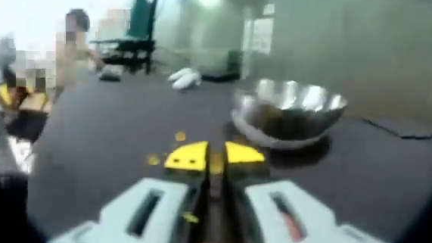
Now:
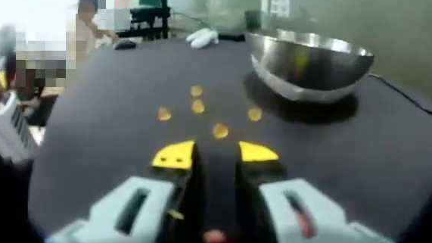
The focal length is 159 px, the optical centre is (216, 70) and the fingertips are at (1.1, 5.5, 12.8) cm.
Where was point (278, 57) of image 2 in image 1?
[256, 112]
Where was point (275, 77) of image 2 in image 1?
[252, 128]
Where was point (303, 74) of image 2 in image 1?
[277, 127]
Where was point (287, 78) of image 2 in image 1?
[263, 130]
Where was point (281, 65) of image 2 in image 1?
[258, 119]
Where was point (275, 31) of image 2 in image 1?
[255, 81]
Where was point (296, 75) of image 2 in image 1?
[271, 128]
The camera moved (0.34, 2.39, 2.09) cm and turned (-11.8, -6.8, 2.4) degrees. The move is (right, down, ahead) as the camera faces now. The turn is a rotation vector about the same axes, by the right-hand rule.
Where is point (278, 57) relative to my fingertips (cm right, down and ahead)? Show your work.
Match in image 1: (256, 112)
Lens distortion: too large to triangulate
Depth ≈ 15.2 cm
Right of the camera ≈ 6.3 cm
Down from the camera ≈ -1.3 cm
Offset = (right, down, depth) − fingertips = (6.3, -1.3, 15.2) − (1.1, 5.5, 12.8) = (5.2, -6.8, 2.4) cm
Between the fingers? no
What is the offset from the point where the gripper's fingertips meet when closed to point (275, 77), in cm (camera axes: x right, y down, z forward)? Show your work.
Match in image 1: (252, 128)
Lens distortion: too large to triangulate
Depth ≈ 17.0 cm
Right of the camera ≈ 6.5 cm
Down from the camera ≈ 0.8 cm
Offset = (right, down, depth) − fingertips = (6.5, 0.8, 17.0) − (1.1, 5.5, 12.8) = (5.4, -4.7, 4.2) cm
Between the fingers? no
